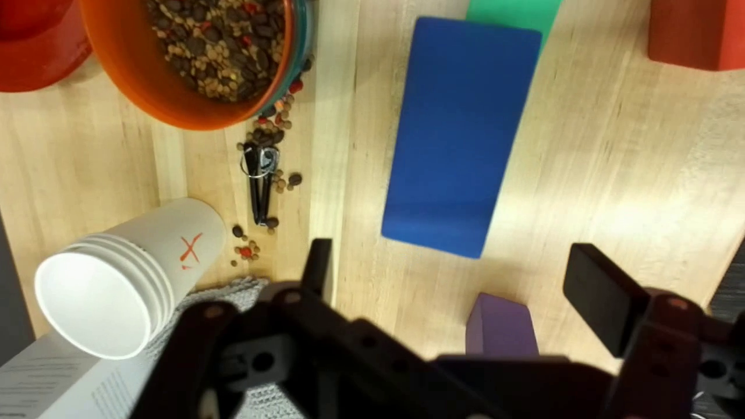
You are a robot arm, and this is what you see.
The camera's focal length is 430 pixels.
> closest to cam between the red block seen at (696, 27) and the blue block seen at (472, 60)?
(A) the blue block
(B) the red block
(A)
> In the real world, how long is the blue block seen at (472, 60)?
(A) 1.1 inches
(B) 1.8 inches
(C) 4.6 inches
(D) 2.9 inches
(D)
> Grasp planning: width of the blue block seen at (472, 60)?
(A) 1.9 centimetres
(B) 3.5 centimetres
(B)
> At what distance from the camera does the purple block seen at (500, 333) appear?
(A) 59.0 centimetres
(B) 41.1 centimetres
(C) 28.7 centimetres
(C)
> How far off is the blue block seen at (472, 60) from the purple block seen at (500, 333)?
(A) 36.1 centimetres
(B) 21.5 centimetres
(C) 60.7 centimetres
(B)
